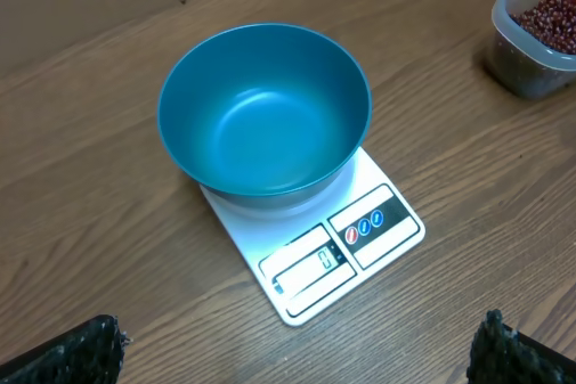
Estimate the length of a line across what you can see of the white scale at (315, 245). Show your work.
Actual span ~ 15.2 cm
Edges: (246, 260), (381, 170)
Apparent span = sqrt((381 - 246)**2 + (260 - 170)**2) = 162 px
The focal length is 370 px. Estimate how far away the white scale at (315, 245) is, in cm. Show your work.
Depth = focal length * actual span / apparent span = 370 * 15.2 / 162 = 34.7 cm
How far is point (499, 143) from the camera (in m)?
0.393
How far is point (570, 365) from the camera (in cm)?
6.9
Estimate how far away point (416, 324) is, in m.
0.318
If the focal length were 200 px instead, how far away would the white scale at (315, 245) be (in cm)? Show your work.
Depth = focal length * actual span / apparent span = 200 * 15.2 / 162 = 18.8 cm
